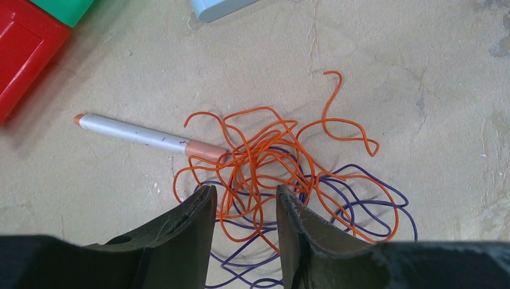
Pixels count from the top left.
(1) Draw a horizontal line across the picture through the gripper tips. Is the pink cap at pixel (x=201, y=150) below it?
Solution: no
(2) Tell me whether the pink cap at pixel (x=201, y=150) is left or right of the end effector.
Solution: left
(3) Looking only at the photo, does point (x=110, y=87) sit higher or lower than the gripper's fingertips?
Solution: higher
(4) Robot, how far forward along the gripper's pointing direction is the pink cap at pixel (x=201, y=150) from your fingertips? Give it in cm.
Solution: 5.3
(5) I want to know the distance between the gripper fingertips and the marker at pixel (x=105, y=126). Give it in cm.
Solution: 13.1
